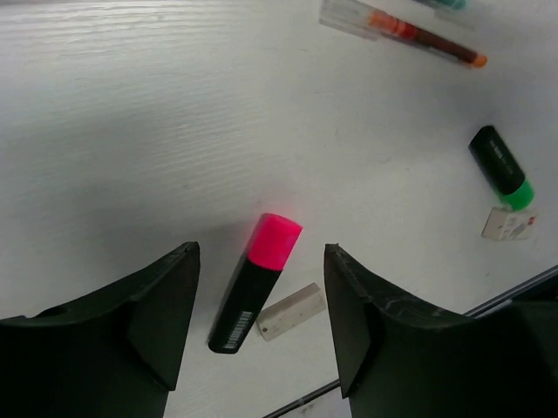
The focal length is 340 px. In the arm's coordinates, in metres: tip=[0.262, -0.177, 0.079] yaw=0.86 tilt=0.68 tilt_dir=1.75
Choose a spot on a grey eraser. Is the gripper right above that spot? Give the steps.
Grey eraser: at (290, 312)
Spot straight below the gripper: (213, 203)
Offset right in the picture ≈ 0.051 m
Offset up in the picture ≈ -0.092 m
Picture right, in the arm's axes = (cos(yaw), sin(yaw)) = (cos(0.86), sin(0.86)) = (0.652, 0.758)
Picture up, in the arm's axes = (-sin(yaw), cos(yaw)) = (-0.758, 0.652)
Move = offset right · picture right + offset up · picture up = 0.051 · (0.652, 0.758) + (-0.092) · (-0.758, 0.652) = (0.103, -0.021) m
Goal = tip + move = (0.262, -0.177) + (0.103, -0.021) = (0.365, -0.198) m
Length of the move = √(0.103² + (-0.021)²) = 0.105 m
Lined up (within 0.02 m)? 0.105 ≥ 0.02, so no
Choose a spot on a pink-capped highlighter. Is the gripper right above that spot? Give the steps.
Pink-capped highlighter: at (255, 284)
Spot straight below the gripper: (213, 203)
Offset right in the picture ≈ 0.020 m
Offset up in the picture ≈ -0.055 m
Picture right, in the arm's axes = (cos(yaw), sin(yaw)) = (cos(0.86), sin(0.86)) = (0.652, 0.758)
Picture up, in the arm's axes = (-sin(yaw), cos(yaw)) = (-0.758, 0.652)
Move = offset right · picture right + offset up · picture up = 0.020 · (0.652, 0.758) + (-0.055) · (-0.758, 0.652) = (0.055, -0.021) m
Goal = tip + move = (0.262, -0.177) + (0.055, -0.021) = (0.317, -0.198) m
Length of the move = √(0.055² + (-0.021)²) = 0.059 m
Lined up (within 0.02 m)? 0.059 ≥ 0.02, so no
